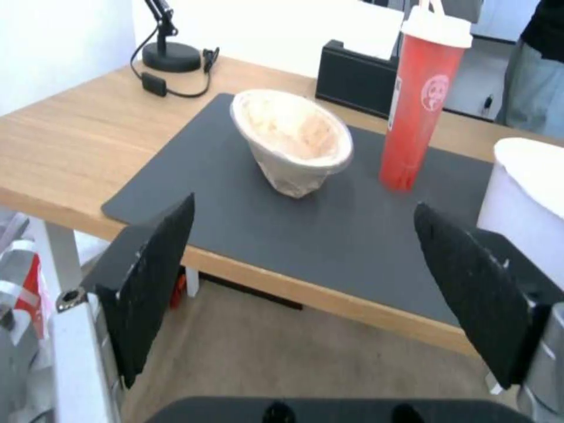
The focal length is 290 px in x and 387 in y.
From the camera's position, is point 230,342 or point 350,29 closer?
point 350,29

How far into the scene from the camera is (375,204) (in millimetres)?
418

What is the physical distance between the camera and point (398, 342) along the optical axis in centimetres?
124.0

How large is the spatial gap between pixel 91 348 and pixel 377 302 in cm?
27.3

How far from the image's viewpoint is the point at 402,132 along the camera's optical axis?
1.352 feet

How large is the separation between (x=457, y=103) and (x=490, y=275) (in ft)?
10.90

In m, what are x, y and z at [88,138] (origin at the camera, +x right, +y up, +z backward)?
(-0.280, 0.078, -0.418)

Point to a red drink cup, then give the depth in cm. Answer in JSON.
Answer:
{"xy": [419, 99], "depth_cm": 38.5}

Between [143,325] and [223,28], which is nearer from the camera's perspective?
[143,325]

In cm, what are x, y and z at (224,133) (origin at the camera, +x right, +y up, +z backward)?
(-9.7, 10.1, -49.9)

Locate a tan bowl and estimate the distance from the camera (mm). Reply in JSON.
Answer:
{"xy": [292, 140], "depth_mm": 460}

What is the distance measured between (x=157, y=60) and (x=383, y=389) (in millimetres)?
1105

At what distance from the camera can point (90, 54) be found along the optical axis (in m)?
0.92

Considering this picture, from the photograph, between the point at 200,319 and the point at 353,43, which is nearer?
the point at 353,43

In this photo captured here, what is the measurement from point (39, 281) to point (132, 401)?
486 millimetres

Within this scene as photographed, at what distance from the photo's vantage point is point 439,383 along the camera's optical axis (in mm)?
1133

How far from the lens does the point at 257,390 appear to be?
39.97 inches

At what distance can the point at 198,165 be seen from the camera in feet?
1.37

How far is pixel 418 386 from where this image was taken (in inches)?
43.91
